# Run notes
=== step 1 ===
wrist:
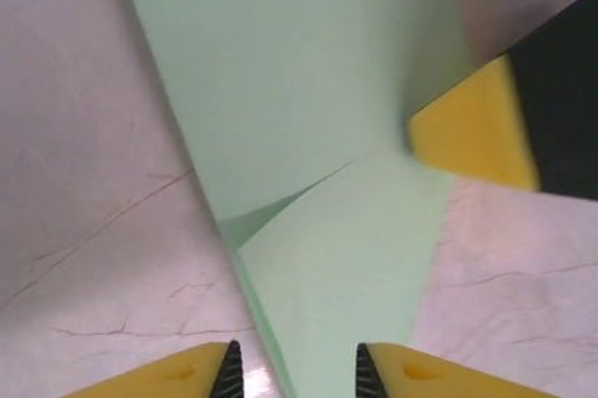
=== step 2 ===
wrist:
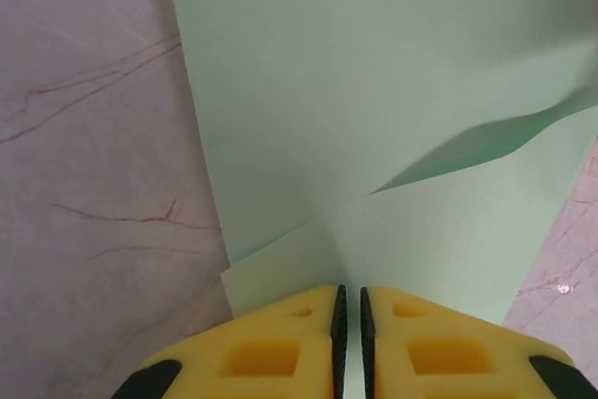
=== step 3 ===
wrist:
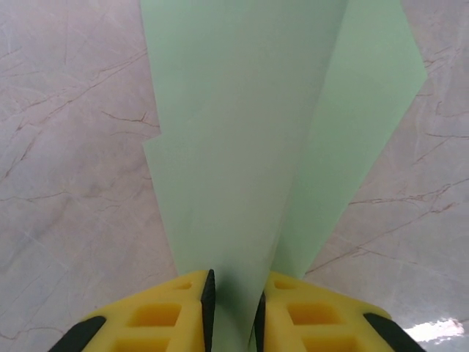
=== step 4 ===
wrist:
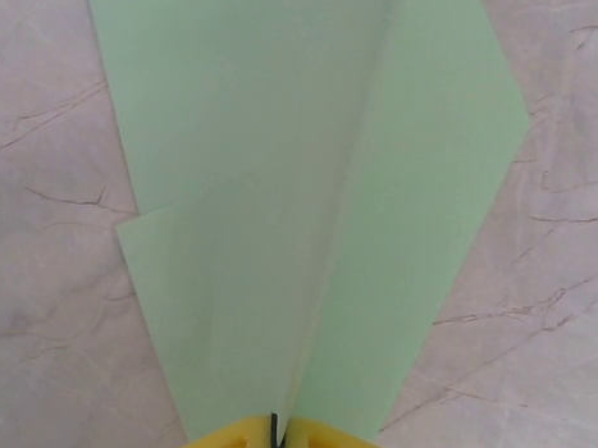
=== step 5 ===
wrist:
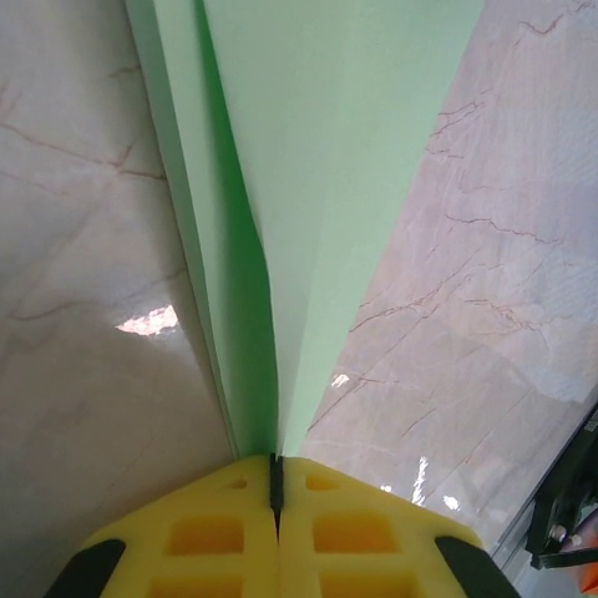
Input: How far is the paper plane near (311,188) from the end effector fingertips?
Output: 2.2 in.
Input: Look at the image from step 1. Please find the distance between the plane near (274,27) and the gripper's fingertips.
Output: 3.7 in.
